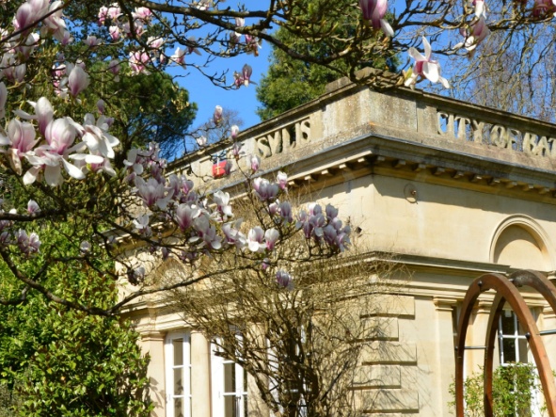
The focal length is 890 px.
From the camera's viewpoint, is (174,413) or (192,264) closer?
(192,264)

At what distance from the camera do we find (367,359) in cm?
1207

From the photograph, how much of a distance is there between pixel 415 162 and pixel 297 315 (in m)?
2.74

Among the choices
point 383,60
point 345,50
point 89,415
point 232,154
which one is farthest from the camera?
point 89,415

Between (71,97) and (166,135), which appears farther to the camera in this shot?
(166,135)

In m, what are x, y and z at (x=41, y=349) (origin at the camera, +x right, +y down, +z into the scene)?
(-4.44, 2.65, 16.40)

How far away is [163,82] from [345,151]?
12.7 m

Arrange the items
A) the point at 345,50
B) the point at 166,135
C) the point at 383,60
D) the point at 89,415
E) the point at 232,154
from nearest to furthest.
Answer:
the point at 345,50 < the point at 383,60 < the point at 232,154 < the point at 89,415 < the point at 166,135

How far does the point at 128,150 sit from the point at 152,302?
36.6 ft

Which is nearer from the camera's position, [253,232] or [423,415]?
[253,232]

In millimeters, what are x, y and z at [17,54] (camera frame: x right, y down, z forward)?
(-1163, -687, 3952)

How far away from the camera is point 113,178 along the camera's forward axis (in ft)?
15.7

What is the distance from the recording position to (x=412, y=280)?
1252 cm

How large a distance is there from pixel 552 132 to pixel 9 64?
12.7 metres

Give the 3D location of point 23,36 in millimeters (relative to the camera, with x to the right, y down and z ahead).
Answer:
(-1008, -679, 3507)

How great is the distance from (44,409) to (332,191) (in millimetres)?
7318

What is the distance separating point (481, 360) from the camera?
44.5 feet

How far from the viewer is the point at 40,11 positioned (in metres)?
3.50

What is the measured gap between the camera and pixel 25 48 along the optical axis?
155 inches

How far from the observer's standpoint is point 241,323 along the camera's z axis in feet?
40.5

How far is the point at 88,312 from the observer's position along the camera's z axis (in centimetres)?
552

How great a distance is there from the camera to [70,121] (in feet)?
9.50

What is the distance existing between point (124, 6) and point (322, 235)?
2.05 meters
